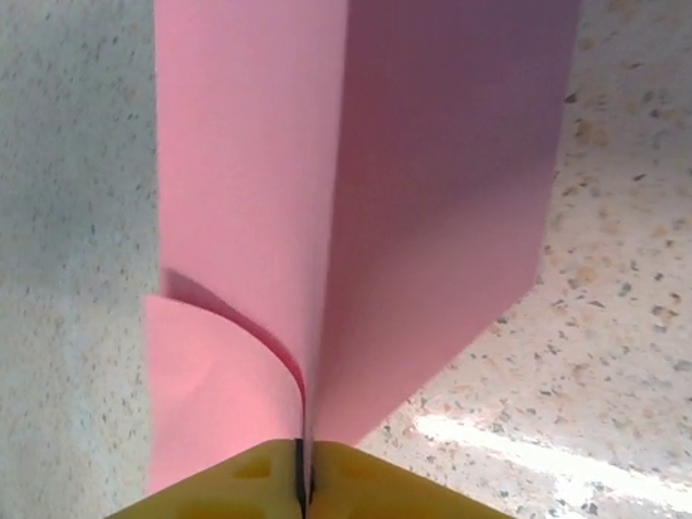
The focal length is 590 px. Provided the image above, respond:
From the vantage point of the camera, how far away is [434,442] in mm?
182

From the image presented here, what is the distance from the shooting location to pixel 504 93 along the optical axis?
0.135 meters

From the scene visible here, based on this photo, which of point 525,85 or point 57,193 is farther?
point 57,193

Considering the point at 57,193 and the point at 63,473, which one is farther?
the point at 63,473

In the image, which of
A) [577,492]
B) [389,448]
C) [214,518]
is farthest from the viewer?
[389,448]

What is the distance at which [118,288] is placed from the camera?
277 mm

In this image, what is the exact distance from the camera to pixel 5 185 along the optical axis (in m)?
0.335

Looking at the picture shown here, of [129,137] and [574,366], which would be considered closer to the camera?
[574,366]

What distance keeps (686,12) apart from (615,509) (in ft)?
0.386

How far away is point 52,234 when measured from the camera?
0.308m

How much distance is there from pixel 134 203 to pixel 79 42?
3.20 inches

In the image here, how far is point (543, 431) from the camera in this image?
160mm

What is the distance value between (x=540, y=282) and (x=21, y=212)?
0.299m

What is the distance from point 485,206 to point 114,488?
0.276 metres

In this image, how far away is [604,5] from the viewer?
0.134 metres

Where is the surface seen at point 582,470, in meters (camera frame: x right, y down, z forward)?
(0.061, 0.055, 0.156)

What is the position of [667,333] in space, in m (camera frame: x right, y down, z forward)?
(0.073, 0.017, 0.138)

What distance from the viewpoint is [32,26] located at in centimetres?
28.4

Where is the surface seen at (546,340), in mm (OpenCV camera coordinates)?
(52, 21, 156)

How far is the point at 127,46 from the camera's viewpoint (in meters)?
0.240

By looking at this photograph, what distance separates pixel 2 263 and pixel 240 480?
0.351 m

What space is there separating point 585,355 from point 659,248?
3.2 cm

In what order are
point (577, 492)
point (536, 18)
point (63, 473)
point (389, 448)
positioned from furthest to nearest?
point (63, 473) > point (389, 448) > point (577, 492) > point (536, 18)
